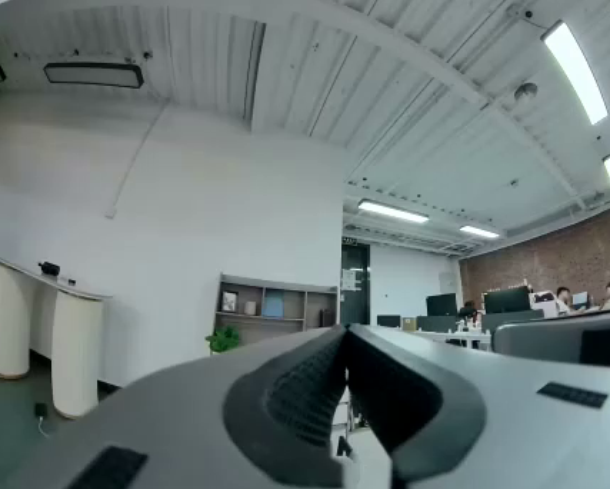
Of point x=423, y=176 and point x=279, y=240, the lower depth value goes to point x=279, y=240.
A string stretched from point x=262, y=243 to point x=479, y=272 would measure 5.6 m.
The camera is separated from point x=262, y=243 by 1.7 m.
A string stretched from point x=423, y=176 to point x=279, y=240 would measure 2.2 m.
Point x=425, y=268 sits 4.9 m from the camera.
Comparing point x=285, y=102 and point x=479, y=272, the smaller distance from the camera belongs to point x=285, y=102.
